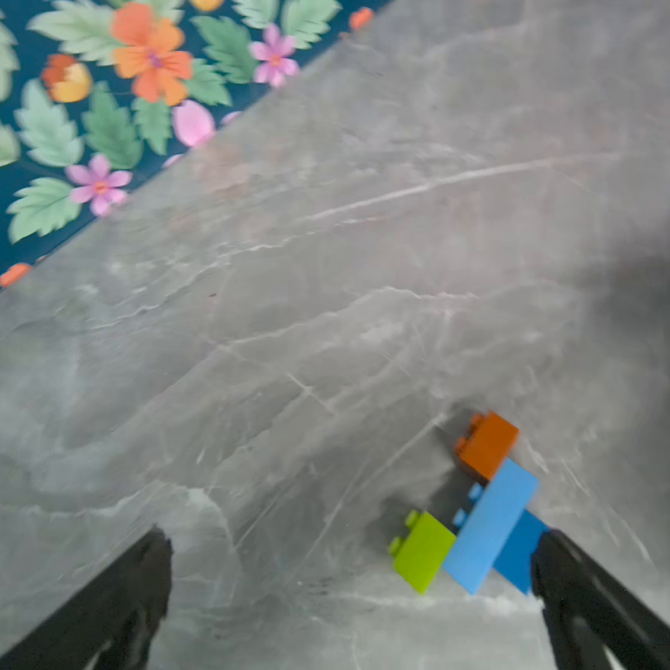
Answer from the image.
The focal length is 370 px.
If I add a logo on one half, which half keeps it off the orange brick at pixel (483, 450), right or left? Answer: Left.
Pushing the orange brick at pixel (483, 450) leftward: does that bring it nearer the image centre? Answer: Yes.
